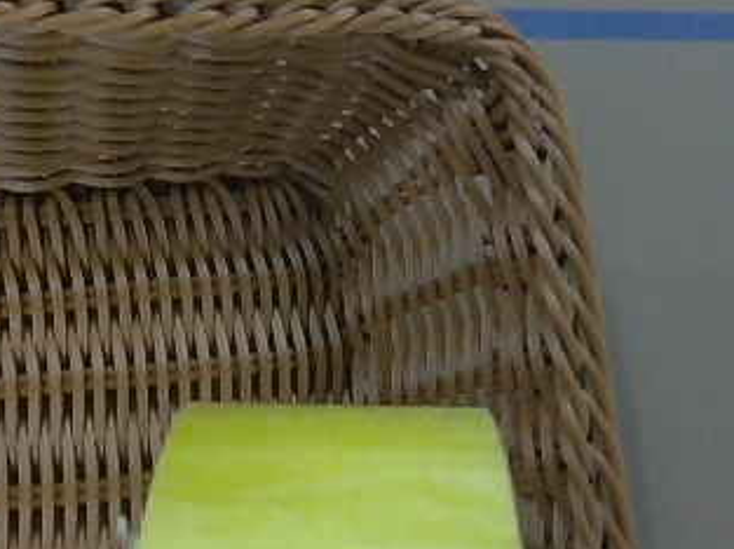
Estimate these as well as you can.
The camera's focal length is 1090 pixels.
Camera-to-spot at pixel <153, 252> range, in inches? 10.6 inches or so.
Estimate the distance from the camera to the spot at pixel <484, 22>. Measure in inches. Maybe 10.1 inches.
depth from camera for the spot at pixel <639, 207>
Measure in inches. Roughly 14.0 inches from the viewpoint.
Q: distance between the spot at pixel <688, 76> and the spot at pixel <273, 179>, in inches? About 6.4 inches.
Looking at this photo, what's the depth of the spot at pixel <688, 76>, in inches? Roughly 14.7 inches from the viewpoint.
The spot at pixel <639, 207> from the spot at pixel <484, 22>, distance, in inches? About 4.8 inches apart.
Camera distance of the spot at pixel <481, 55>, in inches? About 10.1 inches.
